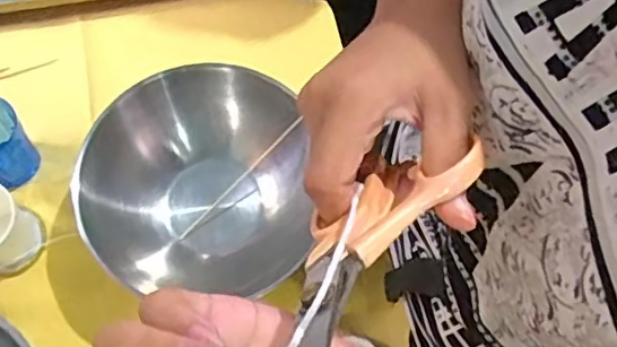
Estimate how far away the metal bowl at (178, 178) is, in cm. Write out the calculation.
Opposite edges: (71, 201), (310, 201)
Physical size ≈ 24.4 cm
Size in pixels = 310 − 71 = 239 px
Focal length ≈ 640 px
Depth = focal length × physical size ÷ size in pixels = 640 × 24.4 ÷ 239 = 65.3 cm
